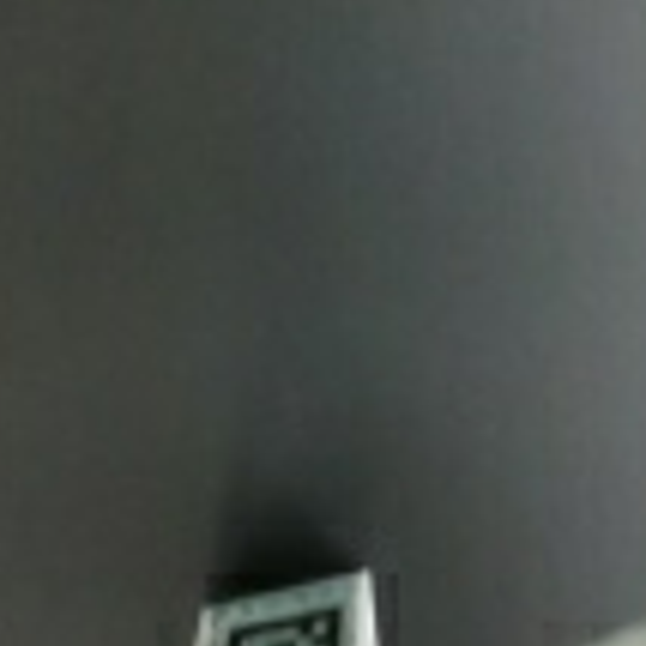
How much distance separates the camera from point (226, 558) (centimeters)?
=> Looks like 17.1 centimeters.
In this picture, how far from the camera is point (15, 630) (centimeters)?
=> It's about 17.6 centimeters away.
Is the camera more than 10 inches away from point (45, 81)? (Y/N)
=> N
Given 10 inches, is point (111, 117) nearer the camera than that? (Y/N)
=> Y
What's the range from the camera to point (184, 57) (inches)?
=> Looks like 6.2 inches.
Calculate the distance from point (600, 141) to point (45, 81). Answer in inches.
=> Just about 3.6 inches.
